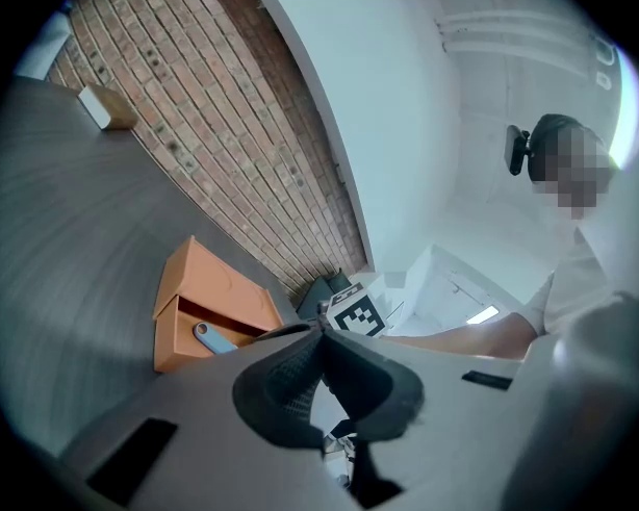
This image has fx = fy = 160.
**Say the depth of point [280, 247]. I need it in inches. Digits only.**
34.1

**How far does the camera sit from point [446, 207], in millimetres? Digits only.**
1623

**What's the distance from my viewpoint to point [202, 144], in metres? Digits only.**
0.421

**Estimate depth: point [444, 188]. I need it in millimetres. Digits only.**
1443

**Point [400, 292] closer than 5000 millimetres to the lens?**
Yes

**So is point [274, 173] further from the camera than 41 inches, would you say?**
No

